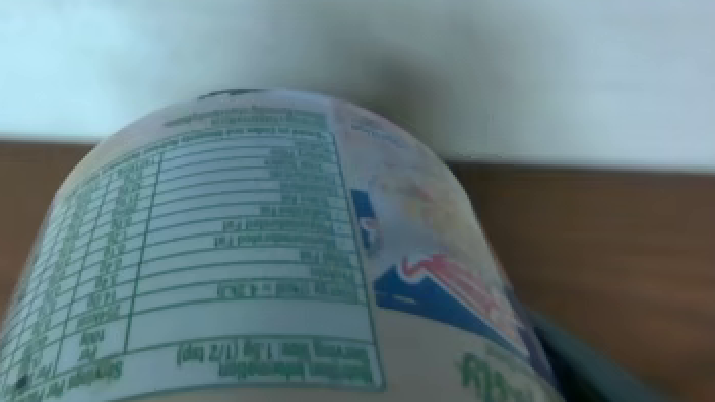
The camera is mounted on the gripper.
The real-world distance between the point at (535,376) and the point at (462,175) is approximately 0.232 m.
In this image, the depth of the point at (707,352) is roughly 0.271 m.
The estimated depth of the point at (216,372) from the camera is 0.052 m.
From the viewpoint of this photo, the point at (472,297) is 0.067 m away.
In the depth comparison of the point at (323,189) and the point at (462,175), the closer one is the point at (323,189).
The camera is separated from the point at (535,376) by 0.067 m.
Along the camera's viewing axis, the point at (557,218) is 0.290 m out.
